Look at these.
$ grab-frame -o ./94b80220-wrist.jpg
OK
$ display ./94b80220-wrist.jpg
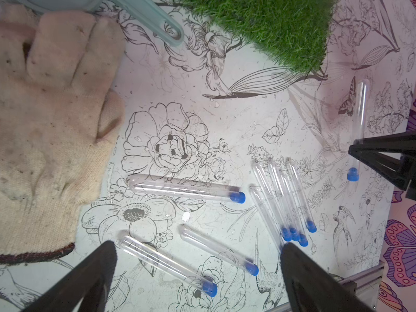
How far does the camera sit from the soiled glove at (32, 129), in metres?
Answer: 0.137 m.
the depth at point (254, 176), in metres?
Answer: 0.282 m.
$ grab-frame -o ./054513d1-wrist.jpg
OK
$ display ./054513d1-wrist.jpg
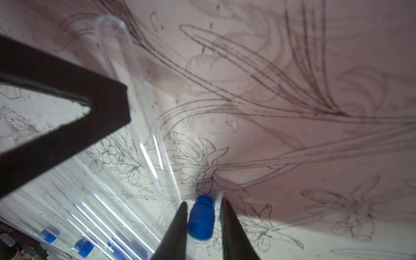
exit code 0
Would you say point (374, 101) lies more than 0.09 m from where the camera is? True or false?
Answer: False.
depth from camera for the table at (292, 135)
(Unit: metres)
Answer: 0.064 m.
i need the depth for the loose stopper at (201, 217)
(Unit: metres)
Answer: 0.080 m.
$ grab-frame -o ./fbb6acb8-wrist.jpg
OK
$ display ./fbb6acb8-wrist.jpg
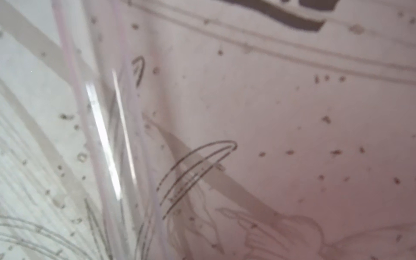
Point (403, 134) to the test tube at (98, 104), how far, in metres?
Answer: 0.081 m.
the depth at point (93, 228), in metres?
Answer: 0.081 m.
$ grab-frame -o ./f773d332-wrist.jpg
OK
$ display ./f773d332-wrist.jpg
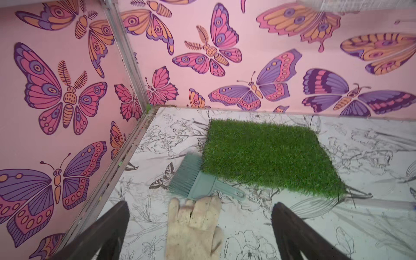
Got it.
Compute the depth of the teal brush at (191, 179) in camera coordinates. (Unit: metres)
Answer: 0.396 m.
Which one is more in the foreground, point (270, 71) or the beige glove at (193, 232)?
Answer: The beige glove at (193, 232).
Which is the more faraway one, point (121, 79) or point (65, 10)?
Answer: Point (121, 79).
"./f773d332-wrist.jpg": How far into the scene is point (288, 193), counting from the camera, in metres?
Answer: 0.366 m.
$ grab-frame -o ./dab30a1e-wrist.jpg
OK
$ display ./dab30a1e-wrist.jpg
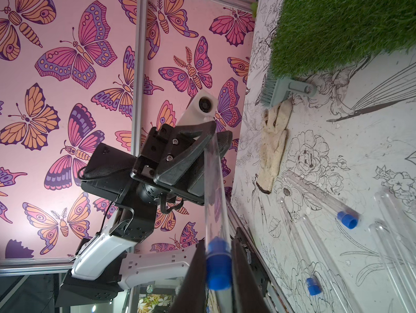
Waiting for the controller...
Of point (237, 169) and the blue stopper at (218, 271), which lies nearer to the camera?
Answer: The blue stopper at (218, 271).
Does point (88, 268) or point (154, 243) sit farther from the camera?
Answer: Point (154, 243).
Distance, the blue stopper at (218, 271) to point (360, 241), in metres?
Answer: 0.245 m.
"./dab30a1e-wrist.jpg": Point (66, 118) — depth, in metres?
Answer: 0.659 m.
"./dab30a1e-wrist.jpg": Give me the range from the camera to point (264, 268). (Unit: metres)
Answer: 0.431 m.
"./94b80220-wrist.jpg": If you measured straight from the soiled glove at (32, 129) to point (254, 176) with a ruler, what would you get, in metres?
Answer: 0.266 m.
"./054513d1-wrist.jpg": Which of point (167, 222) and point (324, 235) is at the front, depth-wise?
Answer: Point (324, 235).
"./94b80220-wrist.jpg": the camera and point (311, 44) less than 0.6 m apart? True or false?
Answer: True.
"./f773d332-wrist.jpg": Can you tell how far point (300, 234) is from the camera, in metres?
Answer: 0.074 m.
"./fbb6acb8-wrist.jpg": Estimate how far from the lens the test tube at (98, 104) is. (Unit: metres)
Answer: 0.073 m.
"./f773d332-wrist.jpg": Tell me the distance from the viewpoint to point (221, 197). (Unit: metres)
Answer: 0.368 m.
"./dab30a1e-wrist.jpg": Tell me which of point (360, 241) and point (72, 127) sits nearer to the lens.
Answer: Point (360, 241).
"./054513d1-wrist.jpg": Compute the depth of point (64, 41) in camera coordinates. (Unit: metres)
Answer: 0.081 m.
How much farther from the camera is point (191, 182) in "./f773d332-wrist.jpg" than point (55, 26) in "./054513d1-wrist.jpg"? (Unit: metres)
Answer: 0.313 m.
